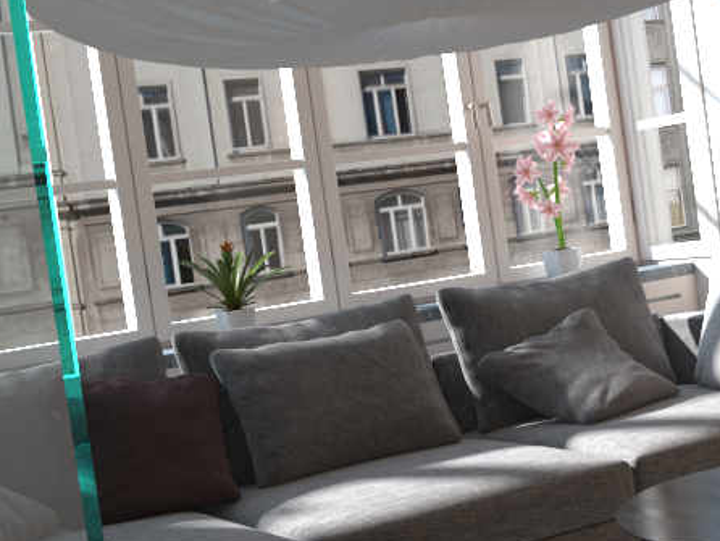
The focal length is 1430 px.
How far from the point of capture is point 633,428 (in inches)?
161

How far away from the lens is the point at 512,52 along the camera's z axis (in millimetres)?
53999

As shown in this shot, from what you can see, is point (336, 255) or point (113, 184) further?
point (336, 255)

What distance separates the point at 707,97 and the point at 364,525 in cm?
258

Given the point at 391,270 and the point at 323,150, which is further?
the point at 391,270

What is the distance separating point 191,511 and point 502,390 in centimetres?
115

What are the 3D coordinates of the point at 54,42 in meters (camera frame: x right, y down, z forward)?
(-11.53, -8.61, 54.86)

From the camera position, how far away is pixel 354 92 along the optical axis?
5439cm

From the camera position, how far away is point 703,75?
529cm

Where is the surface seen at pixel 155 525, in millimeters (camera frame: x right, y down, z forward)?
(-515, 646, 3660)

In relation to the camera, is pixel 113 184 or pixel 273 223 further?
pixel 273 223

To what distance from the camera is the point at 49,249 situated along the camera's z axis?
770mm

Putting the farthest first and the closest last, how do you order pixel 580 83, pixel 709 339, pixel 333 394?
pixel 580 83 → pixel 709 339 → pixel 333 394

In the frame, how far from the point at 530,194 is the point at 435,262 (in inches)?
1914

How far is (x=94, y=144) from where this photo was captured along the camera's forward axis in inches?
2161

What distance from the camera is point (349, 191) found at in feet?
178

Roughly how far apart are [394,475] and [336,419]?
1.09 feet

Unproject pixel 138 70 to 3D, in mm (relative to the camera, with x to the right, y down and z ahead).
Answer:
(-8392, -7599, 54844)

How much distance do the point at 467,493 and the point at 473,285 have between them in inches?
72.7

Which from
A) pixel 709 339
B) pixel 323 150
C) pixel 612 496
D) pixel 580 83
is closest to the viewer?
pixel 612 496

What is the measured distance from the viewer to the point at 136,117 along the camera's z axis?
4792 mm

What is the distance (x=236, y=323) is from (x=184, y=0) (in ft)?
8.44

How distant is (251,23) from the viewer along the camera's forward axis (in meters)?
2.30
